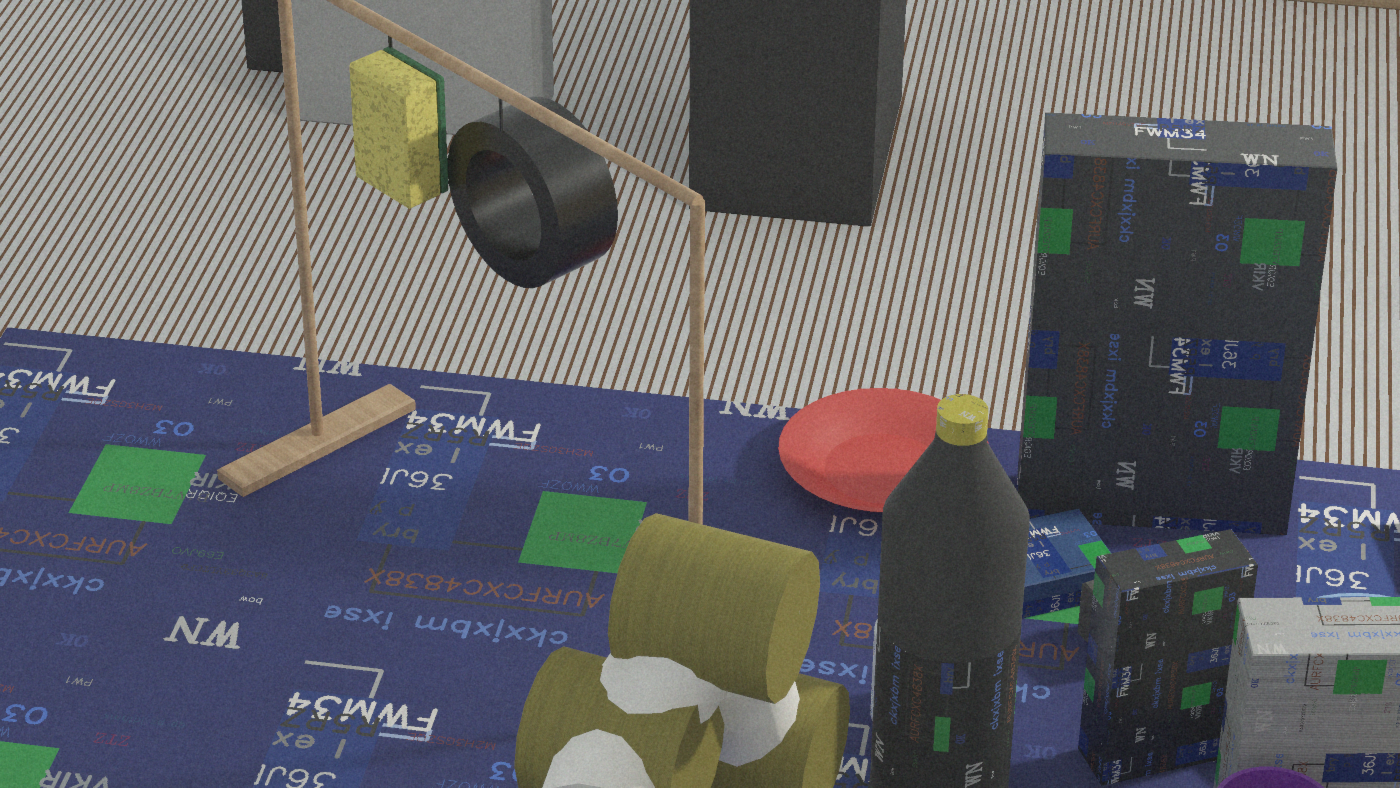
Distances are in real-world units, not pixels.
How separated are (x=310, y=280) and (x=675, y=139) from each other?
1.775m

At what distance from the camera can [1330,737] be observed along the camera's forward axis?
194.8 centimetres

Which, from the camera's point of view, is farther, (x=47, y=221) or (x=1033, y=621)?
(x=47, y=221)

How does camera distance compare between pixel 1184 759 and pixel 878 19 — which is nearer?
pixel 1184 759

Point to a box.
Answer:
[1161,654]

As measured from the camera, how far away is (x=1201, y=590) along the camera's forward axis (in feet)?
6.632

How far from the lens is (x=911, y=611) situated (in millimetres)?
1941

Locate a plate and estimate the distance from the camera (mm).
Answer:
[858,443], 2392 mm

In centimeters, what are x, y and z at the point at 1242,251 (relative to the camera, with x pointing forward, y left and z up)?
(217.8, -36.4, 9.6)

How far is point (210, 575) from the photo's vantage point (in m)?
2.266

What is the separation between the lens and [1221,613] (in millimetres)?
2038

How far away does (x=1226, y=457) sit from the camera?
2.276m

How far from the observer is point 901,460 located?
93.50 inches

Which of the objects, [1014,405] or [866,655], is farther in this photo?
[1014,405]

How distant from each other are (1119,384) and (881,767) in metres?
0.369

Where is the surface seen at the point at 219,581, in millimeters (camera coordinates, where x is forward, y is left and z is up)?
(2261, 334, -130)

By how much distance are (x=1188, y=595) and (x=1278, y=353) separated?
26.9cm

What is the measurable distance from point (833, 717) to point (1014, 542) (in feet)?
0.489

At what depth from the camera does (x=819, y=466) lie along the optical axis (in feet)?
7.760
